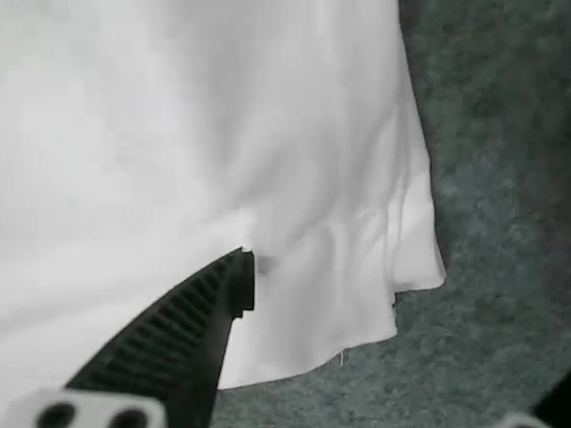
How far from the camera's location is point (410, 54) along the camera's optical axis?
113mm

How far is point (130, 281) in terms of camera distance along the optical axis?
0.140 m

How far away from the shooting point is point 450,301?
0.155m

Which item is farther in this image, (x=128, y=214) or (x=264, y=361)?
(x=264, y=361)

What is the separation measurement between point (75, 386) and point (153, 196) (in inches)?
2.38

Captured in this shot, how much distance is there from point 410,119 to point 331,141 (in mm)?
22

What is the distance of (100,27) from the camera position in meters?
0.108

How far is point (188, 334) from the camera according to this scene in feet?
0.315

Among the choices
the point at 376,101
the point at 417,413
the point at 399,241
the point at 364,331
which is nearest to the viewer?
the point at 376,101

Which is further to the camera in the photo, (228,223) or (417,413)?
(417,413)

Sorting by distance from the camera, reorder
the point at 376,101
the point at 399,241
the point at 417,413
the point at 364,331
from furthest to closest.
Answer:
1. the point at 417,413
2. the point at 364,331
3. the point at 399,241
4. the point at 376,101

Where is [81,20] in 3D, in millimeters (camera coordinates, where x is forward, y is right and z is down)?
(109, -51, -48)

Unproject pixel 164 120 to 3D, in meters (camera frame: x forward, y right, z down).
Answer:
(0.116, -0.032, -0.025)

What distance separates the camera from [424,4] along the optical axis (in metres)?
0.107

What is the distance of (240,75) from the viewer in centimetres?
11.1

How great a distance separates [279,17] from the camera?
4.15 inches

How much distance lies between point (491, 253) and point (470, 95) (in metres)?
0.054

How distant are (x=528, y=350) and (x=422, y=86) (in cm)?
11.1

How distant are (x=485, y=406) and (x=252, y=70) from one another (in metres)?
0.164

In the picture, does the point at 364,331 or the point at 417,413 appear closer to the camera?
the point at 364,331

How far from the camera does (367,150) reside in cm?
11.9

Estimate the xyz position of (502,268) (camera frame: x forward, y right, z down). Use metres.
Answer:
(0.147, 0.071, 0.018)

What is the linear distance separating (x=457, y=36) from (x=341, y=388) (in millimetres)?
137
